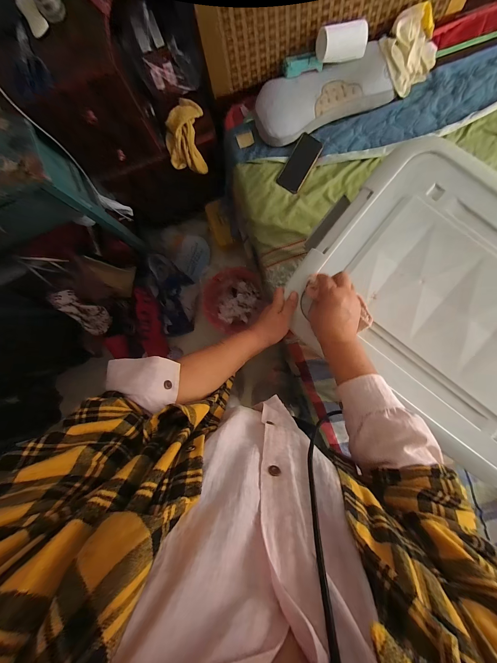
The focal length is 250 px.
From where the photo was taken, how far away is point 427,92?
2.573ft

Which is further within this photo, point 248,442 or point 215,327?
point 215,327

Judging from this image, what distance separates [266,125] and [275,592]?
0.989m

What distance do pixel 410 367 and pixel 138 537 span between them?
517 millimetres

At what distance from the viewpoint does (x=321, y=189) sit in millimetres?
812

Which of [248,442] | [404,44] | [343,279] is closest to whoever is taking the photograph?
[248,442]

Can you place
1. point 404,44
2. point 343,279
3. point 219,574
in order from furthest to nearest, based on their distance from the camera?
point 404,44, point 343,279, point 219,574

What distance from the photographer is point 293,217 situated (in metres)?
0.809

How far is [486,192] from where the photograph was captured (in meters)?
0.463

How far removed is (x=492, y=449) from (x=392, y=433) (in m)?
0.338

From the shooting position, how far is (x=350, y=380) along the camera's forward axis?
38.3cm

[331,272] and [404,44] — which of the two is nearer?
[331,272]

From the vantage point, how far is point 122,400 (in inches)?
12.32

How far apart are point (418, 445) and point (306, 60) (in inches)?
39.82

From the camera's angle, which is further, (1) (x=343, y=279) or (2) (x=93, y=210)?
(2) (x=93, y=210)

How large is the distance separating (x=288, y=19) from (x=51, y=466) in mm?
1076

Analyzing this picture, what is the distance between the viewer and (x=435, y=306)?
486 millimetres

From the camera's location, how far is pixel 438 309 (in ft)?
1.594

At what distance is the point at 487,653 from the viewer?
15.7cm

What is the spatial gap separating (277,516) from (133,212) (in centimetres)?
111.8

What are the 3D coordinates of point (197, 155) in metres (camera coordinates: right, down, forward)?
(-0.168, -0.577, 0.838)

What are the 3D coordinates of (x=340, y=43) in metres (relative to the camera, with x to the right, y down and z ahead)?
(0.254, -0.795, 0.702)

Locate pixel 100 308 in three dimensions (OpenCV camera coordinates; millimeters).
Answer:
(-585, -92, 1006)
